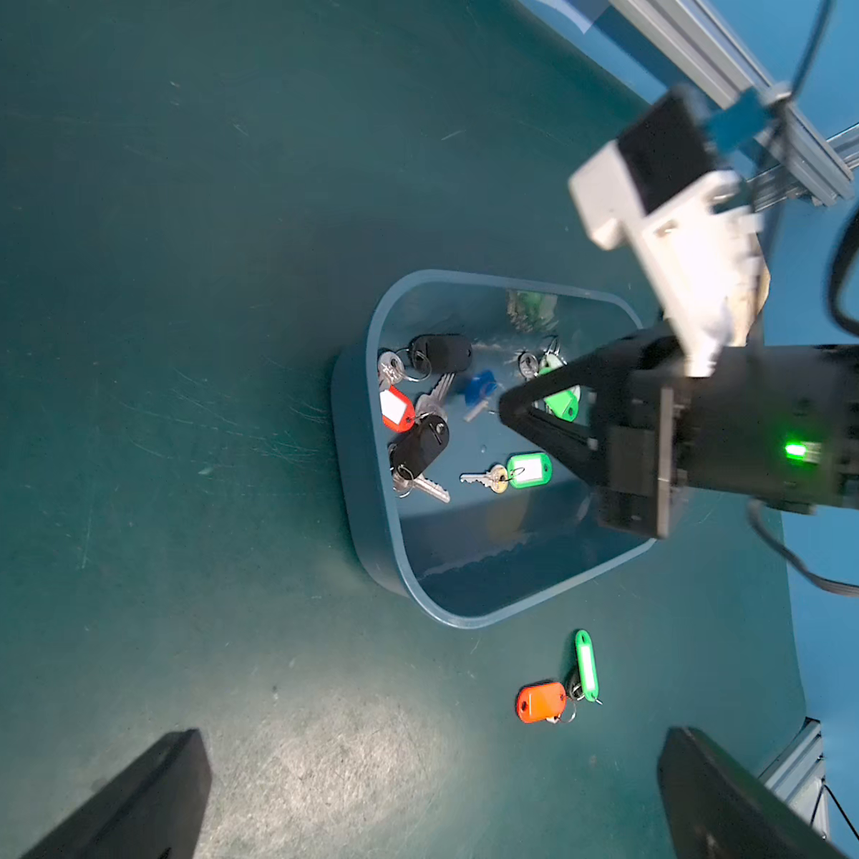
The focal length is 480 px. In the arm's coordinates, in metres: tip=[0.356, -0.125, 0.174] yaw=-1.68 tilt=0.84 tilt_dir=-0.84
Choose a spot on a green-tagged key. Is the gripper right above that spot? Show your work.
Green-tagged key: at (530, 467)
Where the gripper would land: (225, 603)
Gap right in the picture ≈ 0.202 m
Gap up in the picture ≈ 0.070 m
Picture right, in the arm's axes = (cos(yaw), sin(yaw)) = (cos(-1.68), sin(-1.68)) = (-0.109, -0.994)
Picture up, in the arm's axes = (-sin(yaw), cos(yaw)) = (0.994, -0.109)
Move = gap right * picture right + gap up * picture up = 0.202 * (-0.109, -0.994) + 0.070 * (0.994, -0.109) = (0.048, -0.208) m
Goal = tip + move = (0.356, -0.125) + (0.048, -0.208) = (0.404, -0.333) m
Length of the move = sqrt(0.048^2 + (-0.208)^2) = 0.213 m
Lined up (within 0.02 m)? 0.213 >= 0.02, so no
